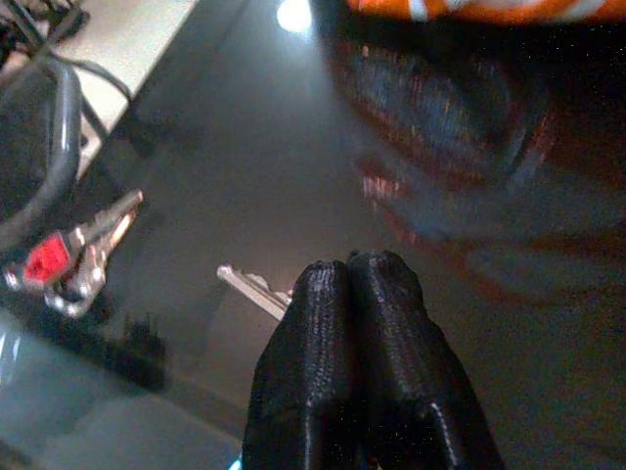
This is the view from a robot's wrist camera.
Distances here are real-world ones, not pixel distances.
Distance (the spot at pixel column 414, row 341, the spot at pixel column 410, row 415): 10 millimetres
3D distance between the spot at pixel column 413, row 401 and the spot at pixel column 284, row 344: 20 millimetres
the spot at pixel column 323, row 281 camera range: 71 millimetres
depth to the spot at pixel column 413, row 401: 53 millimetres
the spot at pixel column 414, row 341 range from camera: 57 millimetres
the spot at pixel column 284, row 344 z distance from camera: 60 millimetres
